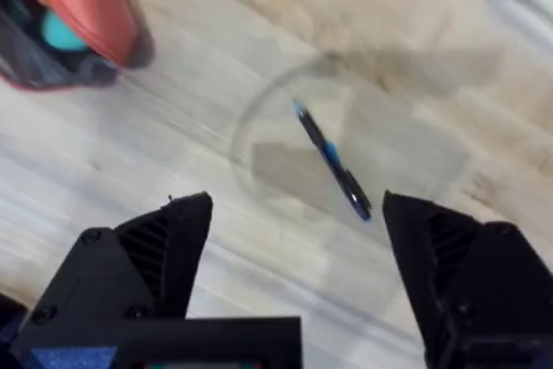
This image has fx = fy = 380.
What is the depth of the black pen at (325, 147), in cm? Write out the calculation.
True size ≈ 13.7 cm
Edges: (296, 101), (369, 217)
Size in pixels = √((369 − 296)² + (217 − 101)²) = 137 px
Depth = focal length × true size / size in pixels = 380 × 13.7 / 137 = 38.0 cm
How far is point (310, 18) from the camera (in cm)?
34.0
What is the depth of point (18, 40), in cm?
29.0
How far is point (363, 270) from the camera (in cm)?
40.4
